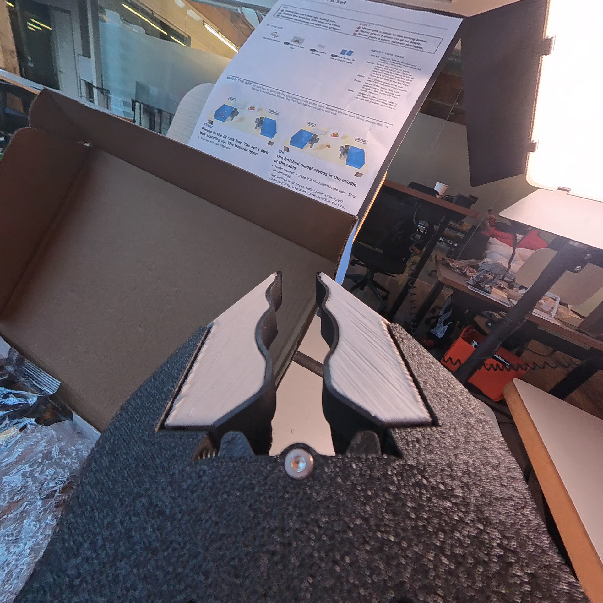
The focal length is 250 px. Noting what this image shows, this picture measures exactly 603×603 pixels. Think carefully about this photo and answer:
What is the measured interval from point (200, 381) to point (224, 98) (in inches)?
17.71

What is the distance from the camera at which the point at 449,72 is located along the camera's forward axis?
9.623 ft

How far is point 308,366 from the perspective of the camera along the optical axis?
451 millimetres

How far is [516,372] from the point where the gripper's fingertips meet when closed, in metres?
2.00

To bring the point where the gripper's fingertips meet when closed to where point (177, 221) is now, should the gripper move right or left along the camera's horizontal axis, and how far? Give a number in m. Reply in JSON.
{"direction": "left", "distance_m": 0.118}

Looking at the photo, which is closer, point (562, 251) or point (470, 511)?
point (470, 511)

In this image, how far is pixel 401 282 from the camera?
2.95 m

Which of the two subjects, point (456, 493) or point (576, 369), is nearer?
point (456, 493)

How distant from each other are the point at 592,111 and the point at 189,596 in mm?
489

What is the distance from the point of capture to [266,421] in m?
0.08

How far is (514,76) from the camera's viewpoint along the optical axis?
294mm

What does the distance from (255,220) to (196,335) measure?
15.4 centimetres

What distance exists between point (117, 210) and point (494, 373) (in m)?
2.04

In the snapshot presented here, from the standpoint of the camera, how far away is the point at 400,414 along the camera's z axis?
0.214ft

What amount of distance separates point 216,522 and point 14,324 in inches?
14.35

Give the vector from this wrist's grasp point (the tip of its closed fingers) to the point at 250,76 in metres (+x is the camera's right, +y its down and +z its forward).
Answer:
(-0.075, -0.317, 0.220)

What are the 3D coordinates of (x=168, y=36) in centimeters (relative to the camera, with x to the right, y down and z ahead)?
(-211.3, -419.9, 401.0)

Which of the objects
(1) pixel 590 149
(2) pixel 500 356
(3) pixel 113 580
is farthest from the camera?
(2) pixel 500 356

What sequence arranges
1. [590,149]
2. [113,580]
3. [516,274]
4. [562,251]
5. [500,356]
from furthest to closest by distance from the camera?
[500,356], [516,274], [562,251], [590,149], [113,580]

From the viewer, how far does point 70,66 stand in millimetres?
4589

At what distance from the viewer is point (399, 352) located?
0.276ft

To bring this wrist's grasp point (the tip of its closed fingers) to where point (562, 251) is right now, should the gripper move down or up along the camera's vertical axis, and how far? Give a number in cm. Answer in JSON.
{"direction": "up", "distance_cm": 6.2}

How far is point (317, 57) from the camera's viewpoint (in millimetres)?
364

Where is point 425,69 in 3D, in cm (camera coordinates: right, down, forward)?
(16.4, -30.7, 33.5)

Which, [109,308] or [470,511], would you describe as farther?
[109,308]

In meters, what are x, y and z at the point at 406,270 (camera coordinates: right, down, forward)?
(0.986, -0.286, 2.367)

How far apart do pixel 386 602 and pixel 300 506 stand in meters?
0.02
